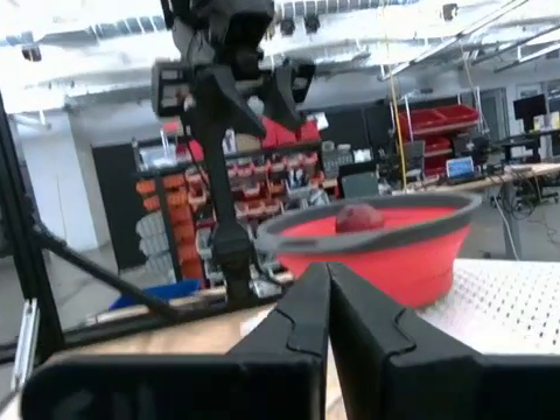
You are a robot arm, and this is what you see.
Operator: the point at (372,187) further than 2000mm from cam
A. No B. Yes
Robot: B
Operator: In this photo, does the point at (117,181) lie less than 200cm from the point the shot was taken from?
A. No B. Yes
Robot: A
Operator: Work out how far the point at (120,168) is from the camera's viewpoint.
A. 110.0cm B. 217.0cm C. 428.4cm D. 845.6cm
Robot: C
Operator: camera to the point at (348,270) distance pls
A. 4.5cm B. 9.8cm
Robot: B
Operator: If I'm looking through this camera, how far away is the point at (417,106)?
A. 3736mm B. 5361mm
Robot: B
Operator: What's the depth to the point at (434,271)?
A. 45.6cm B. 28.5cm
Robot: B
